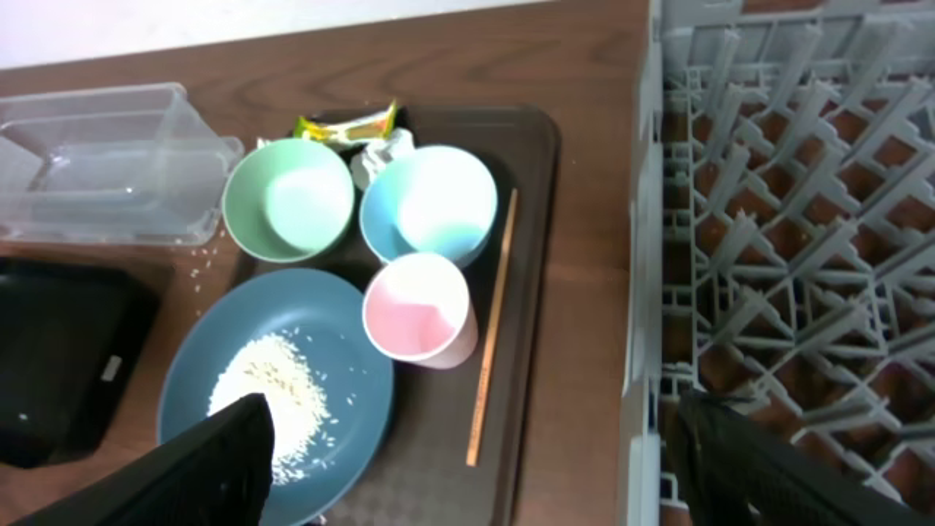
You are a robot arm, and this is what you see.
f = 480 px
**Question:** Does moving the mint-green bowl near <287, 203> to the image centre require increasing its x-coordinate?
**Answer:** yes

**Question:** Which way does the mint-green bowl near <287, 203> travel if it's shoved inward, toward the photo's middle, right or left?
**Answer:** right

